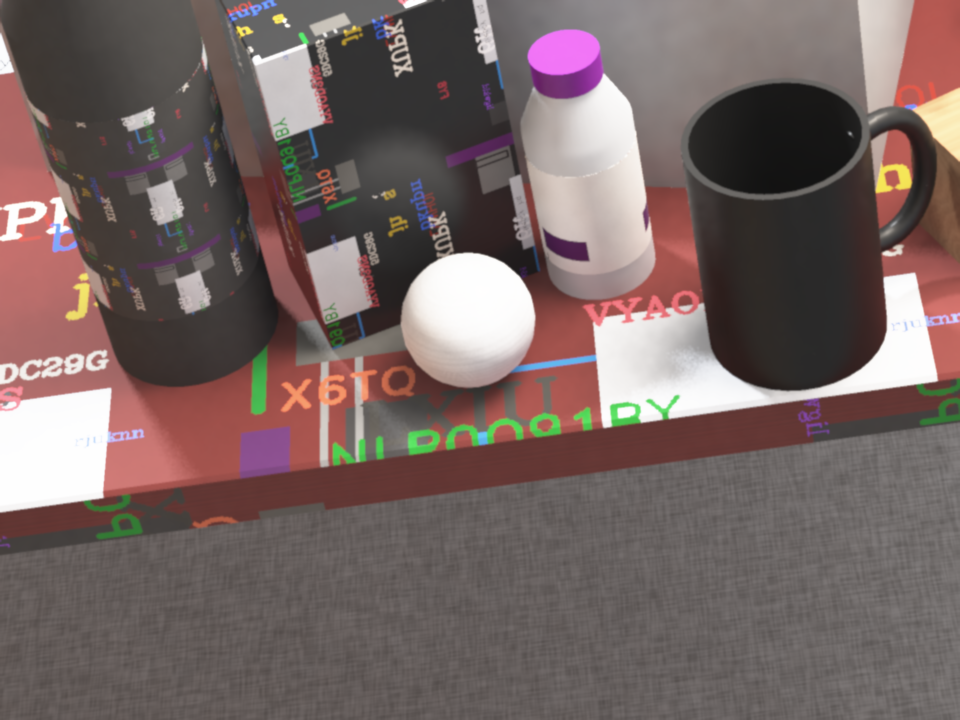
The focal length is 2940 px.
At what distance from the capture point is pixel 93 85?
117.4 centimetres

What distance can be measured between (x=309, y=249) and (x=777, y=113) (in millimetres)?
206

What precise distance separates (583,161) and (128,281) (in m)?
0.200

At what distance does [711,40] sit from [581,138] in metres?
0.084

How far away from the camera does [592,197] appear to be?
4.088ft

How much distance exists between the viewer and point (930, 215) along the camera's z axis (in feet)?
4.174

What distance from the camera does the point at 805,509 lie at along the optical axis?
232.4 centimetres

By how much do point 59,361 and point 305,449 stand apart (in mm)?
137

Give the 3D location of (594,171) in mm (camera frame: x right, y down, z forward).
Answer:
(48, -79, 1237)

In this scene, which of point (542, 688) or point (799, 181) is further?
point (542, 688)

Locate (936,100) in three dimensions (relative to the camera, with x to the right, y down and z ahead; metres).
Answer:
(0.194, -0.110, 1.250)

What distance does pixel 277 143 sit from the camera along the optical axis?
47.62 inches

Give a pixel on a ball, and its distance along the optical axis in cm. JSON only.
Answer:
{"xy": [468, 320], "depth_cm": 121.9}

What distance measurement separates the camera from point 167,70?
3.887ft

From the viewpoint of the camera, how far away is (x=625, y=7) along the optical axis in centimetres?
126.6

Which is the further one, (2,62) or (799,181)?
(2,62)

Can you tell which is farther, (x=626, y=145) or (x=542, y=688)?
(x=542, y=688)

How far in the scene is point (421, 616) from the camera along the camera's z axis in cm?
230.9
